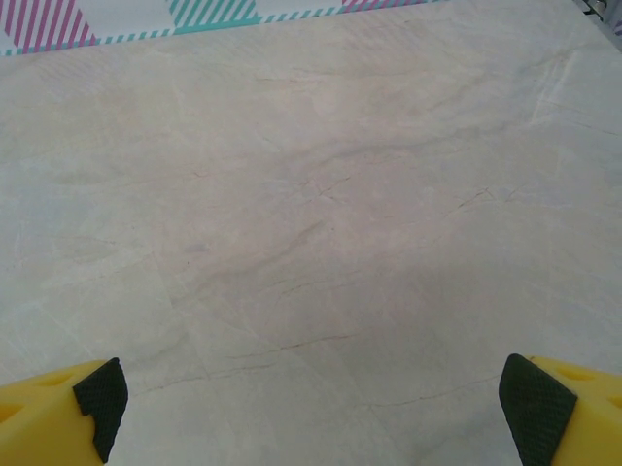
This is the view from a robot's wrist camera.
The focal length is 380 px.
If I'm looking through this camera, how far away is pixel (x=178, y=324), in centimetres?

It's 20.0cm away.

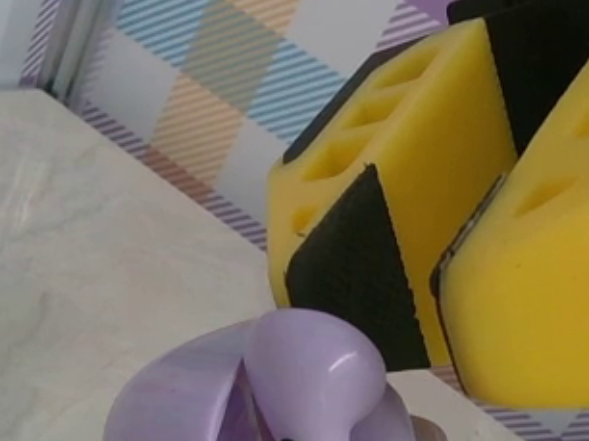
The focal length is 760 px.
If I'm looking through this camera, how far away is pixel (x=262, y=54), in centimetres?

It's 78.0cm away.

